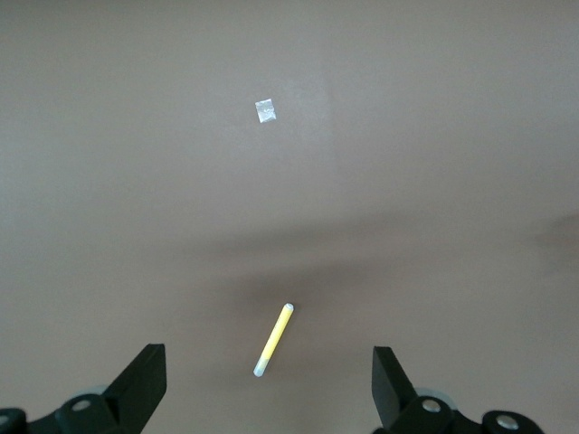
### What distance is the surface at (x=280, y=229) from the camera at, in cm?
About 53 centimetres

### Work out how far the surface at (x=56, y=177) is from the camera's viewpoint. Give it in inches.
About 21 inches

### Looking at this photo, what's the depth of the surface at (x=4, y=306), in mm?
About 556 millimetres

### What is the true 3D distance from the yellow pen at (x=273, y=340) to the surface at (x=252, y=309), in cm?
About 6 centimetres

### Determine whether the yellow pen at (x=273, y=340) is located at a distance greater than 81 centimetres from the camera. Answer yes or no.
No

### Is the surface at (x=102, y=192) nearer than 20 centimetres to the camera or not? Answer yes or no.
No

